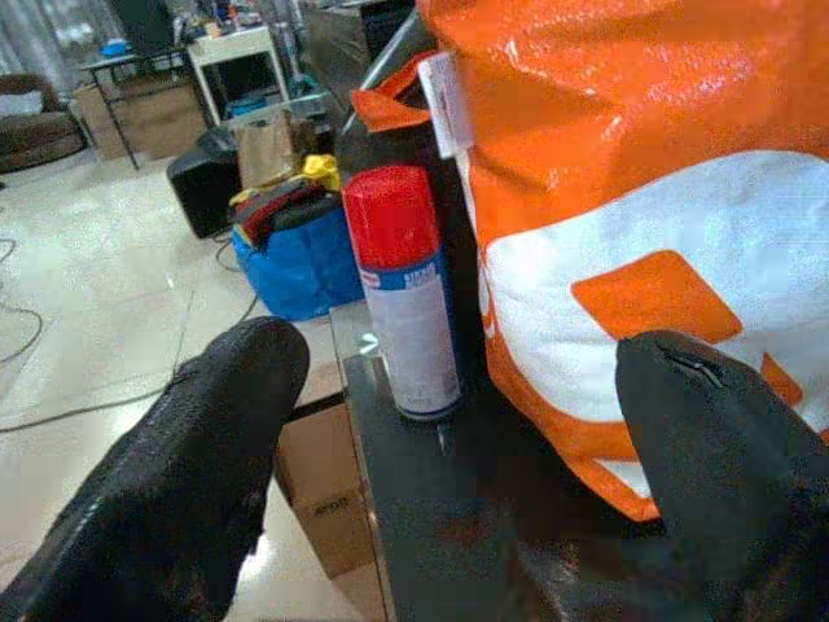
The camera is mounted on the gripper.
width (the red-capped spray can at pixel (390, 207)) - 5.8 centimetres
the orange bag at pixel (645, 171) vs the red-capped spray can at pixel (390, 207) nearer camera - the orange bag
